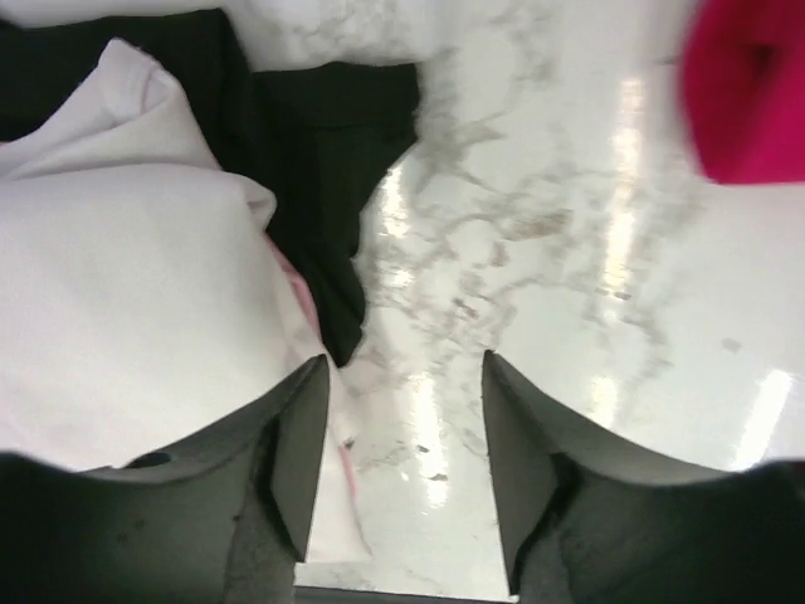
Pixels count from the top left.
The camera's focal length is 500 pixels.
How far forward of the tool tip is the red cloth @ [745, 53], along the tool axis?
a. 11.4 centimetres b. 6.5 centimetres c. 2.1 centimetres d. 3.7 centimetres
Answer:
b
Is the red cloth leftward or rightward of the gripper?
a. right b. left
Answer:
a
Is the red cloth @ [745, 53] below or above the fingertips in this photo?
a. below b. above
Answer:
b
